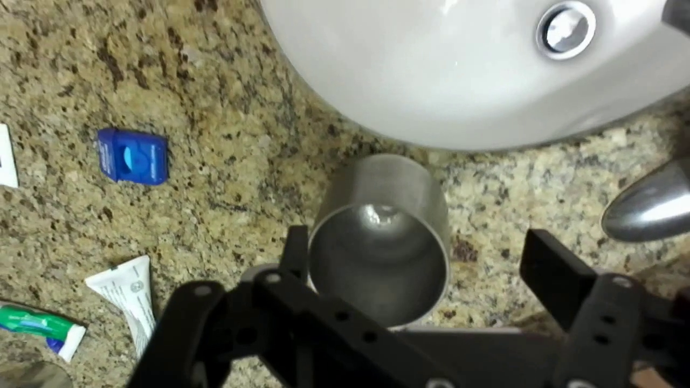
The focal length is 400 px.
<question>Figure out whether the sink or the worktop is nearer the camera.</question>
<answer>In this photo, of the worktop and the sink, the one closer to the camera is the sink.</answer>
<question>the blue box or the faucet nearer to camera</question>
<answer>Between the faucet and the blue box, the nearer to the camera turns out to be the faucet.</answer>
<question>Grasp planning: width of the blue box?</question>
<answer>A gripper closing on the blue box needs an opening of about 2.2 inches.</answer>
